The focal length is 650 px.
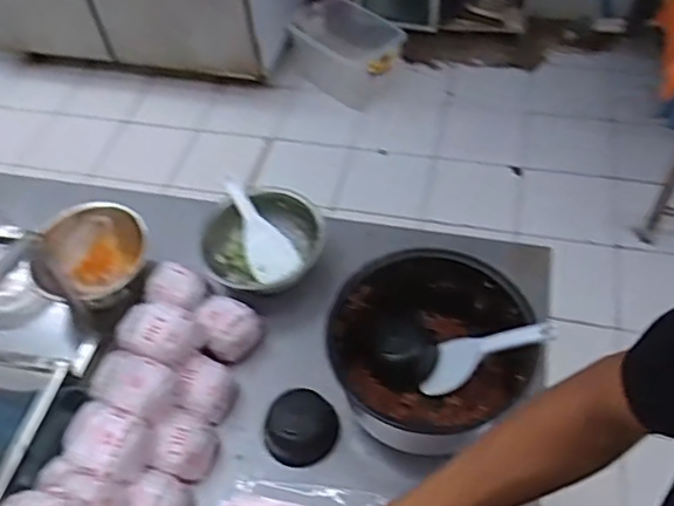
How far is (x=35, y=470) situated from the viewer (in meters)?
0.72

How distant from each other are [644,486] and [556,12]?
207.6cm

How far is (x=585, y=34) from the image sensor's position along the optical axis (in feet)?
7.68

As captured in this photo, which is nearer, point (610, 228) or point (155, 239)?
point (155, 239)

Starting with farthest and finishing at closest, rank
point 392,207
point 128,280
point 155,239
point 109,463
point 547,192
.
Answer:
point 392,207, point 547,192, point 155,239, point 128,280, point 109,463

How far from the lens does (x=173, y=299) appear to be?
2.901 feet

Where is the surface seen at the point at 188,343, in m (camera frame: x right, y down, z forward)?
(-0.181, 0.111, 0.800)

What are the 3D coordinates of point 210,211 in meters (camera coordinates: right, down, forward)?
(-0.199, -0.065, 1.024)

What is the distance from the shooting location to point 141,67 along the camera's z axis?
2458 millimetres

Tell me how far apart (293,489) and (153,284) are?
0.33 meters

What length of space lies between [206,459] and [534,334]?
395 mm

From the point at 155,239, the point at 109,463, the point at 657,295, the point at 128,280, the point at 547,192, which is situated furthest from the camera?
the point at 547,192

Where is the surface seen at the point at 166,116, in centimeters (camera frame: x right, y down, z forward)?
(-63.0, -50.4, 242.1)

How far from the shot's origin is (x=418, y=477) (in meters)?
0.78

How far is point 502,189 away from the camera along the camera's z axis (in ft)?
6.78

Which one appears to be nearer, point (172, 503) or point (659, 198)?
point (172, 503)

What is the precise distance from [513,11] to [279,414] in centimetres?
217.0

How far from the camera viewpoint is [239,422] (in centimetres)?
80.9

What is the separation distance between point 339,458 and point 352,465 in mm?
17

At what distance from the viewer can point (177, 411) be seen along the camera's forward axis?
77.7 centimetres

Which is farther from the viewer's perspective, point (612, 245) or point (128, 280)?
point (612, 245)

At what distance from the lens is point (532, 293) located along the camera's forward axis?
1.84m

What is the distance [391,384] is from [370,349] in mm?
50
